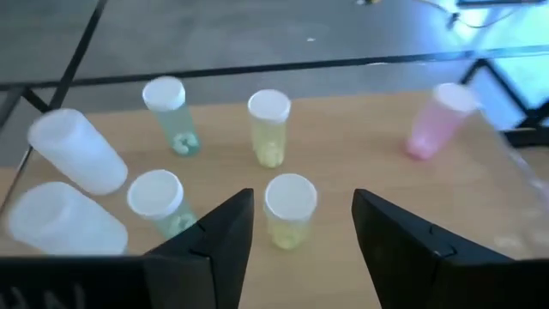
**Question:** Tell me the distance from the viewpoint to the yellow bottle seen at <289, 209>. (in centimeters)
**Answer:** 13.8 cm.

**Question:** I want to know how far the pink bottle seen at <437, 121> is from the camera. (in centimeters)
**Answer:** 19.5 cm.

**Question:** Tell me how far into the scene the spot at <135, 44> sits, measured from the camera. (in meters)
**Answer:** 1.992 m.

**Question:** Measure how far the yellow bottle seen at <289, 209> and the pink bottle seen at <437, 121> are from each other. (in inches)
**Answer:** 5.2 in.

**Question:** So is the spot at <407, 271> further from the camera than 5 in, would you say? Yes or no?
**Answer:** No.

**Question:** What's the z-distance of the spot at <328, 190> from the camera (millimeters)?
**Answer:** 210 mm.

